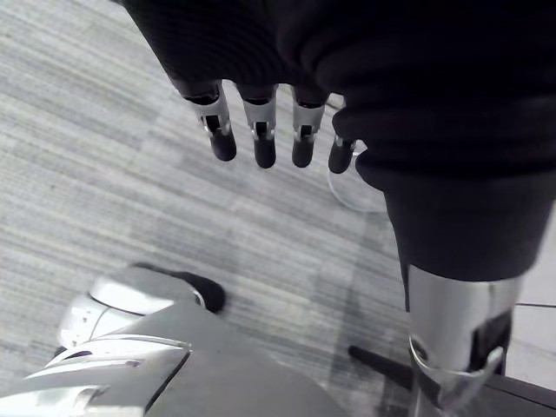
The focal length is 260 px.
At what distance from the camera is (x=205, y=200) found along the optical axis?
1.913 ft

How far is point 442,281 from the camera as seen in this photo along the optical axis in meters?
0.071

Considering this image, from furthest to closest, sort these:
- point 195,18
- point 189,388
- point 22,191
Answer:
point 22,191
point 189,388
point 195,18

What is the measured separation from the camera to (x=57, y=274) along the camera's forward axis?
1.521 feet

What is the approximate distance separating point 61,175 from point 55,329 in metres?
0.277

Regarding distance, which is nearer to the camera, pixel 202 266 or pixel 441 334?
pixel 441 334

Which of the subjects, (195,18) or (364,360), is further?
(364,360)

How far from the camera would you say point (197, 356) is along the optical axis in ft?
0.459

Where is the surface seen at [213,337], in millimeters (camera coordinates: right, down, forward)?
(-54, 88, 191)

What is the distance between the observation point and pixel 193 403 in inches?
3.73

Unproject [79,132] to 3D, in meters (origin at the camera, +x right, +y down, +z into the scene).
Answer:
(-0.415, -0.166, 0.521)

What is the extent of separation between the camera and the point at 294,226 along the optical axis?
0.648 metres

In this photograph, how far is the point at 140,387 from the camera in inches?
3.98

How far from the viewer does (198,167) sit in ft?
1.945

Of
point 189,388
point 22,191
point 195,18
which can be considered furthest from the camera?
point 22,191

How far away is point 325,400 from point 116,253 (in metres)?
0.509

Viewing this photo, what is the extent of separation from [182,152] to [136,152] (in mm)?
89

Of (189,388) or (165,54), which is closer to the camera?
(165,54)

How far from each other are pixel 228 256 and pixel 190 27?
540mm

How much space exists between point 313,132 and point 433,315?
0.376 ft

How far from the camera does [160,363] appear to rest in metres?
0.125

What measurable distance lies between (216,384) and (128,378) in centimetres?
3.6

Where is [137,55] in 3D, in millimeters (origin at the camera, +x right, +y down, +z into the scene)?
(-341, -365, 595)
